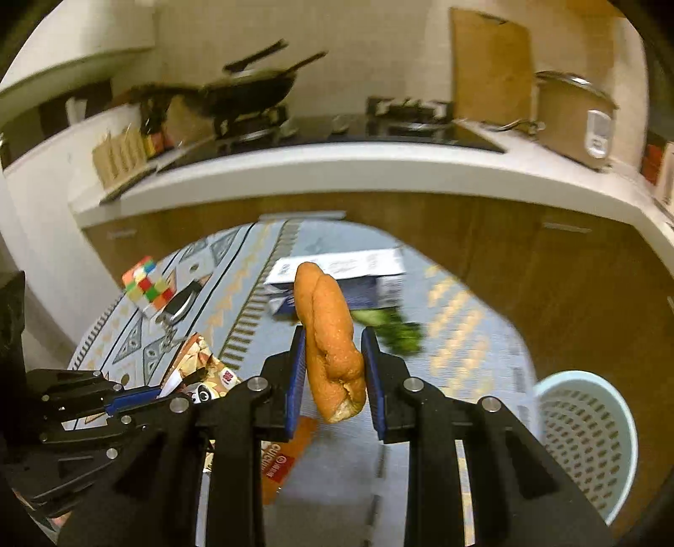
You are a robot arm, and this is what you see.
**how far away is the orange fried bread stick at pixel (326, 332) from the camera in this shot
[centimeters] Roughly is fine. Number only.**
11

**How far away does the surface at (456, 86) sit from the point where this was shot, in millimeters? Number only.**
628

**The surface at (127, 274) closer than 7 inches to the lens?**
no

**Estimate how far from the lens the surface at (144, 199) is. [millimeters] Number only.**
406

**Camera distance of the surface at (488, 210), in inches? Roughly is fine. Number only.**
15

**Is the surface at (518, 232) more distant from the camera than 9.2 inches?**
yes

